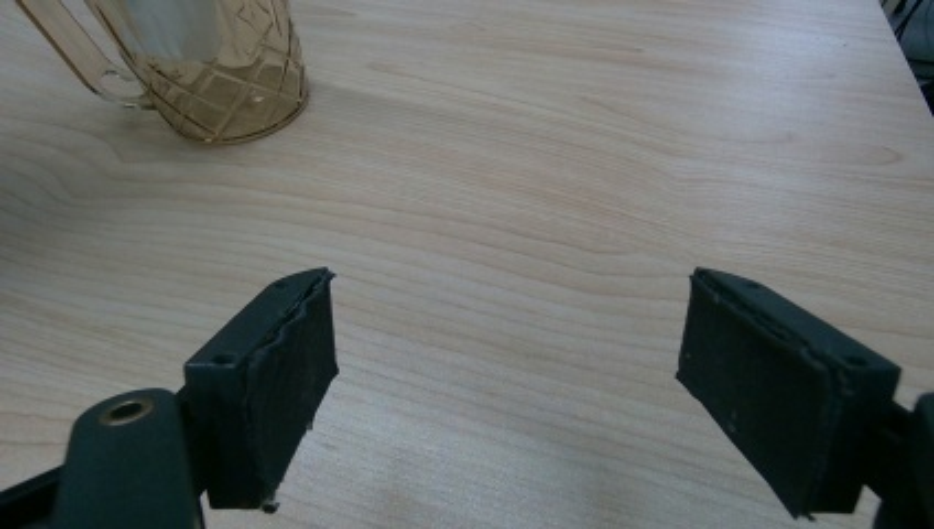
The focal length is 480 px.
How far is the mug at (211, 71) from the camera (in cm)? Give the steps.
True size: about 9.9 cm
Edge pixels: (73, 71), (302, 71)
Size in pixels = 302 - 73 = 229 px
Depth = focal length * true size / size in pixels = 480 * 9.9 / 229 = 20.8 cm
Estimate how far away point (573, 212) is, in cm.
18.8
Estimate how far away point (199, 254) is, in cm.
17.8
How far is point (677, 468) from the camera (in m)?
0.127
